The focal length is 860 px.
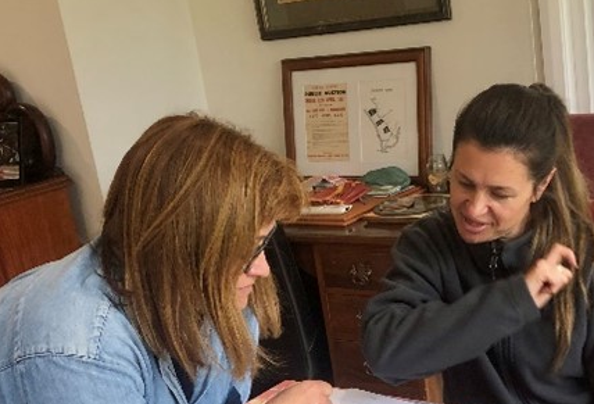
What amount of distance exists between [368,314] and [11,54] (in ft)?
6.18

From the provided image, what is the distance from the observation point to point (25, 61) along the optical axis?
286 cm

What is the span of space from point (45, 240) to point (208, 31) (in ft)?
3.06

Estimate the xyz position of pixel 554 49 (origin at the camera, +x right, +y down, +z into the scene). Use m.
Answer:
(0.72, -0.43, 2.40)

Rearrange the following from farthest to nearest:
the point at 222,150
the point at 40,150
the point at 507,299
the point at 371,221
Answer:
the point at 40,150, the point at 371,221, the point at 507,299, the point at 222,150

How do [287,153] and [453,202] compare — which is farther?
[287,153]

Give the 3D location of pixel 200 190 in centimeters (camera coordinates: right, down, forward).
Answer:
(-11, -1, 100)

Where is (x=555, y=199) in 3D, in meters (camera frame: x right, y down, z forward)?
(0.44, 0.00, 1.45)

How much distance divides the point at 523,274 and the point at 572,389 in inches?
10.1

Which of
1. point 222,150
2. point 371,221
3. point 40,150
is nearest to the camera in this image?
point 222,150

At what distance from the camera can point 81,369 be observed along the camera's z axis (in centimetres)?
96

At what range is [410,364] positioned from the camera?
1409 mm

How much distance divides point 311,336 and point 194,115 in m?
1.55

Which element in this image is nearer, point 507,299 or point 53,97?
point 507,299

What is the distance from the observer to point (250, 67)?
3.04m

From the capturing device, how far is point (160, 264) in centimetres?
102

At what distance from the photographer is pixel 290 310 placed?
2438mm

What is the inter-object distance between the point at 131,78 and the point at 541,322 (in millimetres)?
1880

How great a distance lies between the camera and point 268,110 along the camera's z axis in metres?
3.05

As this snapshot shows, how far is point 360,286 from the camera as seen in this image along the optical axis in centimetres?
245

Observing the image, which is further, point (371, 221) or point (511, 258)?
point (371, 221)

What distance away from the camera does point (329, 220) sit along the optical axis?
247 centimetres

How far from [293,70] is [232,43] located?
28cm
